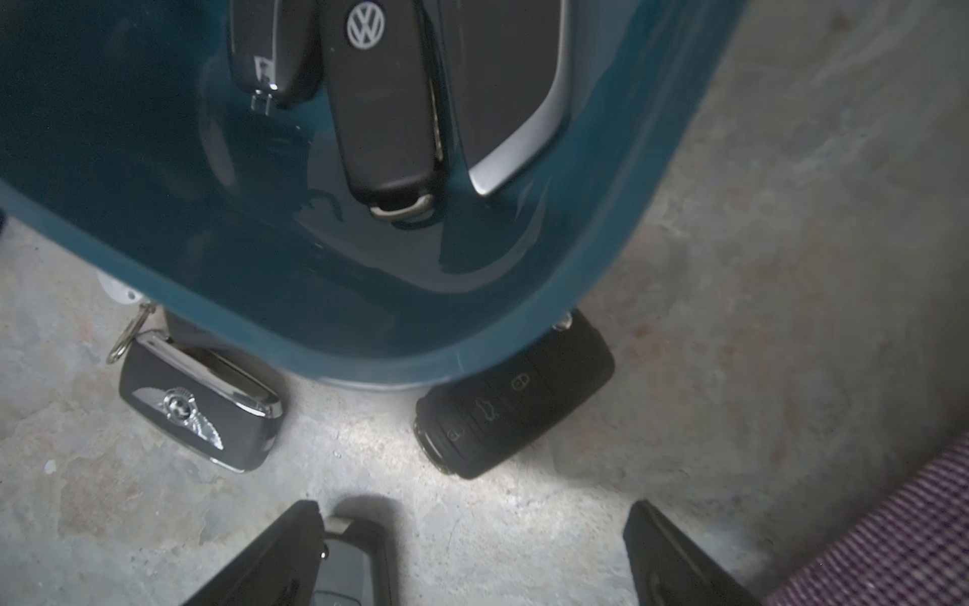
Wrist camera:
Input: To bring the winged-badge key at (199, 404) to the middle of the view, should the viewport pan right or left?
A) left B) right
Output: A
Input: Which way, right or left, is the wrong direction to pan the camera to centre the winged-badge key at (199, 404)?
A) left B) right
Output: B
